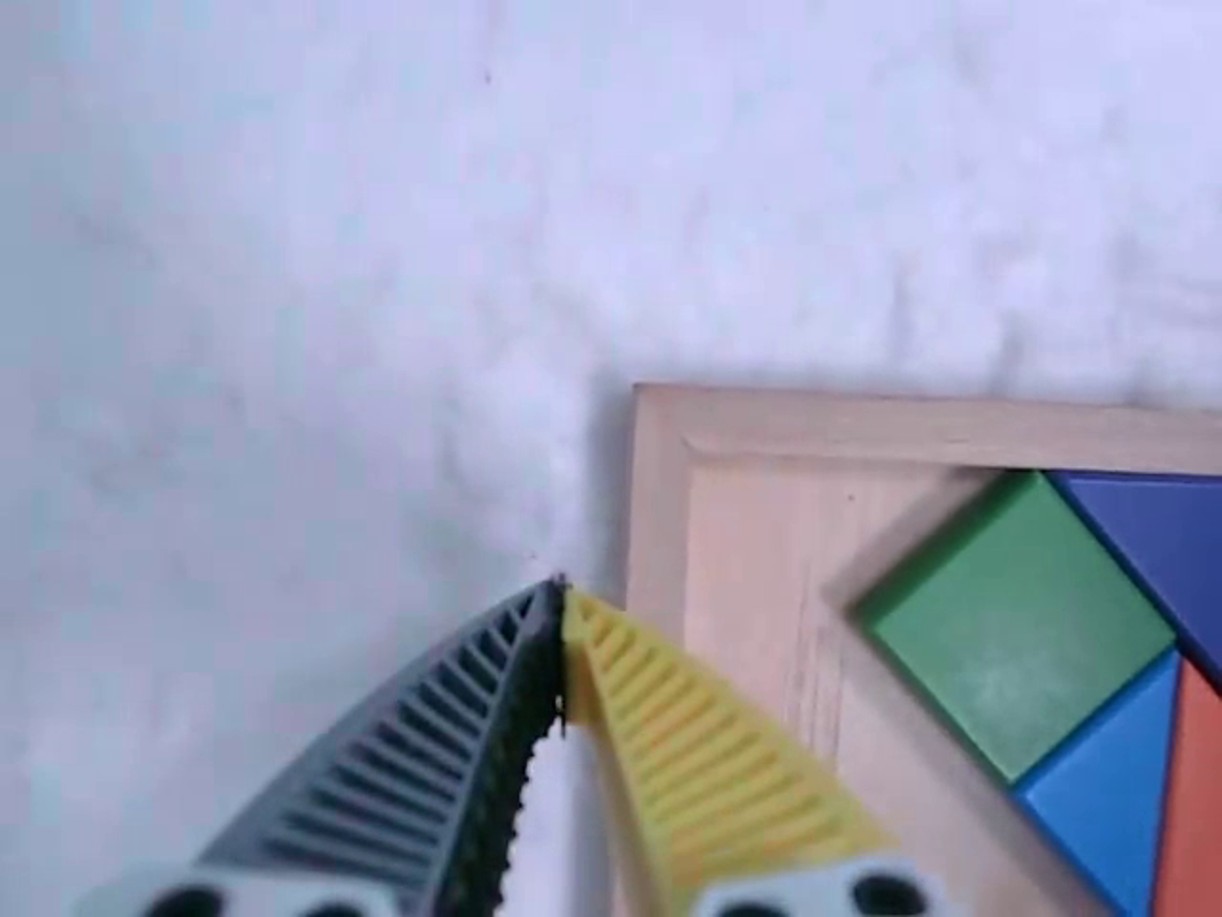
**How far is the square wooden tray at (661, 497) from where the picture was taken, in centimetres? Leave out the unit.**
11.8

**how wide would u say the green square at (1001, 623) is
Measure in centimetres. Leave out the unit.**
3.1

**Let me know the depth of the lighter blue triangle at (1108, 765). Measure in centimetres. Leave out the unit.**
12.0

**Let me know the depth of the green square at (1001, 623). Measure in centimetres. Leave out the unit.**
11.9

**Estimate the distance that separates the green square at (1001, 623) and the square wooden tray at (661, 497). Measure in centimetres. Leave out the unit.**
4.9

